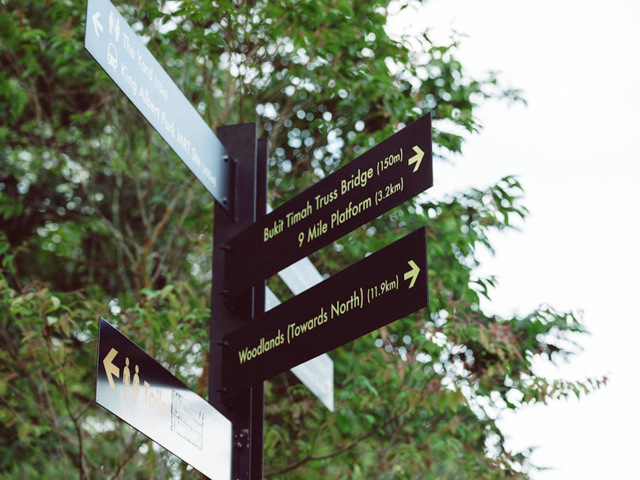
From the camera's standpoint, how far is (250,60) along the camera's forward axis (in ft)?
20.8

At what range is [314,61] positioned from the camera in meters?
6.63

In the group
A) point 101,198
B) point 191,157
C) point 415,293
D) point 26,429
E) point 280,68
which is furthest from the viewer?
point 101,198

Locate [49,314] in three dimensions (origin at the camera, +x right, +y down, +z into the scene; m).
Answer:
(-2.00, 0.55, 5.95)

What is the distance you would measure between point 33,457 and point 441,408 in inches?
182

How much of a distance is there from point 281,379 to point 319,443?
681 mm

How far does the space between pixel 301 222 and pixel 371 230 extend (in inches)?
140

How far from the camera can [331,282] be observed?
2791mm

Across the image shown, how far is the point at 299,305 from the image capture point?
285 cm

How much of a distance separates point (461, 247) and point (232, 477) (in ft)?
9.77

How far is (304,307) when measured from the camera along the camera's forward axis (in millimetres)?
2834

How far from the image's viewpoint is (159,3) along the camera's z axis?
6470 millimetres

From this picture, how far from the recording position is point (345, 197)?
9.62ft

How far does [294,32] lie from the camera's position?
5.70m

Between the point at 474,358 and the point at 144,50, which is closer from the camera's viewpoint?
the point at 144,50

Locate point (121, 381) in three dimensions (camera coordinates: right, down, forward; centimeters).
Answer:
(-58, 41, 234)

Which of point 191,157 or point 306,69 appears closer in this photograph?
point 191,157

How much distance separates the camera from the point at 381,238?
6.12 metres

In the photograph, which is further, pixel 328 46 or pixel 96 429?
pixel 96 429

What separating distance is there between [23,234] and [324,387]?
5.08m

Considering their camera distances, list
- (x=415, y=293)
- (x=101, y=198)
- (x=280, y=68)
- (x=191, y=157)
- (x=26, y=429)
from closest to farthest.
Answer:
(x=415, y=293) < (x=191, y=157) < (x=26, y=429) < (x=280, y=68) < (x=101, y=198)

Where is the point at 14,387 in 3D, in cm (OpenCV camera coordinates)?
(-245, 119, 647)

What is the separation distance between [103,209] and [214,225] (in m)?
5.34
